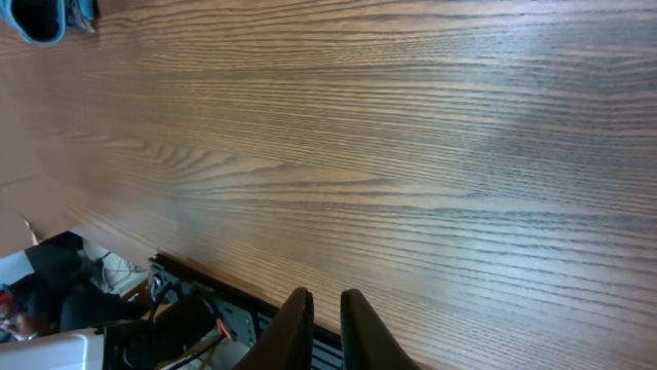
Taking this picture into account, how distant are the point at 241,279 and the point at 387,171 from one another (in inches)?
11.21

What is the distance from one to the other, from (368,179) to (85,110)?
0.501 meters

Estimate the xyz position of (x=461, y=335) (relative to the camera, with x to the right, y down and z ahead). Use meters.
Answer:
(0.122, 0.136, 0.297)

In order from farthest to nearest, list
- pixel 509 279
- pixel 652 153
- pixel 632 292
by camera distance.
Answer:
pixel 509 279, pixel 632 292, pixel 652 153

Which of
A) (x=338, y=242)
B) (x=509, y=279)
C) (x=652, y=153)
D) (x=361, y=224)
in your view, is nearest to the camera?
(x=652, y=153)

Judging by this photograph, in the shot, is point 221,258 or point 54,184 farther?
point 54,184

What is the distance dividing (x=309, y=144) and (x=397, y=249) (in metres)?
0.125

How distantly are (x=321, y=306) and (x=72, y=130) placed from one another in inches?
21.42

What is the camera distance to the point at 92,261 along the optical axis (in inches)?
120.61

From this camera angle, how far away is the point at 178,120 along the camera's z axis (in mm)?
409

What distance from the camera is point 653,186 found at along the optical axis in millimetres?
189

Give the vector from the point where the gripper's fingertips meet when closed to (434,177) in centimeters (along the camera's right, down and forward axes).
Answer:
(8.5, -4.0, 16.3)

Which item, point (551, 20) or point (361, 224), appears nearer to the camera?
point (551, 20)

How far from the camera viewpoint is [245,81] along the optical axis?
0.327 meters

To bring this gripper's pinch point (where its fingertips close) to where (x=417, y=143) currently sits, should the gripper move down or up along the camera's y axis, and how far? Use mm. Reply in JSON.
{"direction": "up", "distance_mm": 66}

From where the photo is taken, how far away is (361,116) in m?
0.273

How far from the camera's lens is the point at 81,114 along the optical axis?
0.545 metres

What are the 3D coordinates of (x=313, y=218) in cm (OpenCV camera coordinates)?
(-1.2, 3.6, 34.4)

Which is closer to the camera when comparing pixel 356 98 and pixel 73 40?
pixel 356 98

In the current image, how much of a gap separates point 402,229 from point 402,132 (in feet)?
0.284

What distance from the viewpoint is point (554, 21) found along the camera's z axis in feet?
0.613

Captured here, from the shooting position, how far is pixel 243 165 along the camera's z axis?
1.223 ft

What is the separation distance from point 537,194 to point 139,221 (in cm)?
58.2

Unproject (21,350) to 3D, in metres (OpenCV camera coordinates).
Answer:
(-0.299, 0.164, 0.325)

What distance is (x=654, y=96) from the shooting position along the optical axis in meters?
0.176

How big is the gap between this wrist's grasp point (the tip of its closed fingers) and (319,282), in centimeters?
28.8

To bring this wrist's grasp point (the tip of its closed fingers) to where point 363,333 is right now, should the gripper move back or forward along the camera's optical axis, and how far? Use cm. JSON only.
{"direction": "back", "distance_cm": 2.9}
